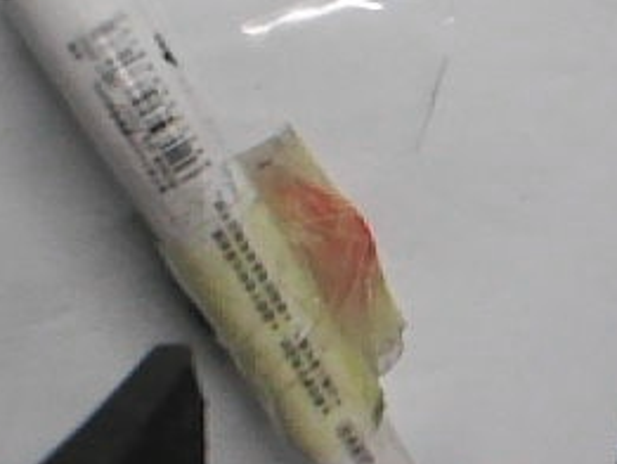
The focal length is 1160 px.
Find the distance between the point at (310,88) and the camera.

Roughly 194 millimetres.

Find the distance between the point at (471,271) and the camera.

Roughly 211 millimetres.

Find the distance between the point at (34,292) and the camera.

Roughly 200 millimetres.

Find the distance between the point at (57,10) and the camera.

Roughly 161 millimetres.

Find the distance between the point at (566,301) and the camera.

Roughly 216 millimetres.

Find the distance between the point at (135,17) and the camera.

Roughly 167 millimetres.

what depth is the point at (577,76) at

Roughly 201 millimetres.

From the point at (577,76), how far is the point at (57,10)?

Roughly 91 millimetres.

